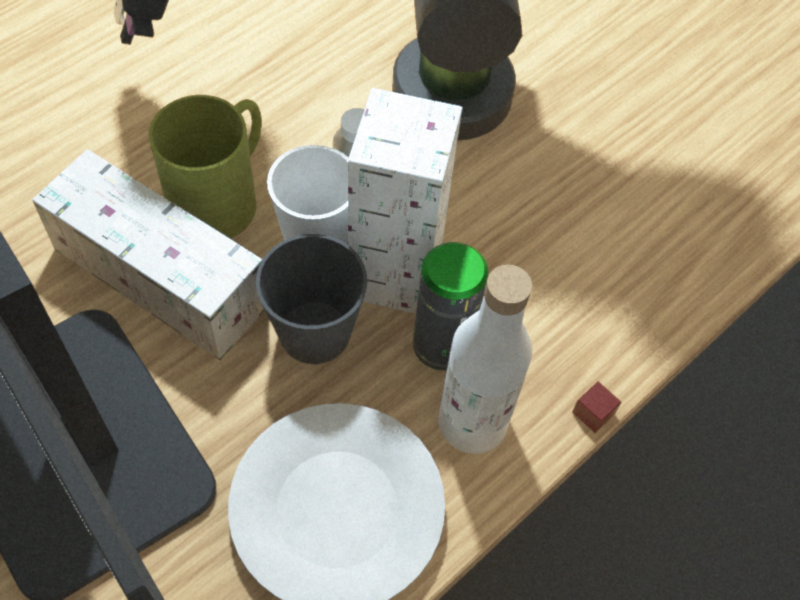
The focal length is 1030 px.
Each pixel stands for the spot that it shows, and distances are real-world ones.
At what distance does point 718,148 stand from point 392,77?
0.34m

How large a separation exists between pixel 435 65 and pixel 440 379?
11.47 inches

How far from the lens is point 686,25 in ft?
3.71

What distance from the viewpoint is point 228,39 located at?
1.09 m

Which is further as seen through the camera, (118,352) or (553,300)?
(553,300)

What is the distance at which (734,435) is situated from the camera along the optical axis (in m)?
1.71

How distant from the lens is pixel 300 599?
786mm

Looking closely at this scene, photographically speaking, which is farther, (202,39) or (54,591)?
(202,39)

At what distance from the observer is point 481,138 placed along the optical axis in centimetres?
104.0

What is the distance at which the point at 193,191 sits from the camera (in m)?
0.89

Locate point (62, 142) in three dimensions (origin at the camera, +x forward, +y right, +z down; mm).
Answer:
(1015, -334, -156)

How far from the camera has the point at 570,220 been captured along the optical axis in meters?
0.99

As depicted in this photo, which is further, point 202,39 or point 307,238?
point 202,39

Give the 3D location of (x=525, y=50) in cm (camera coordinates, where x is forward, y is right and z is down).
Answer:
(110.3, 13.5, -26.8)

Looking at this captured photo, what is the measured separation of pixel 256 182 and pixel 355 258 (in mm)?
194

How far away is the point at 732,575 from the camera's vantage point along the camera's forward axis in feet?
5.22

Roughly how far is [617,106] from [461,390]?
0.43m
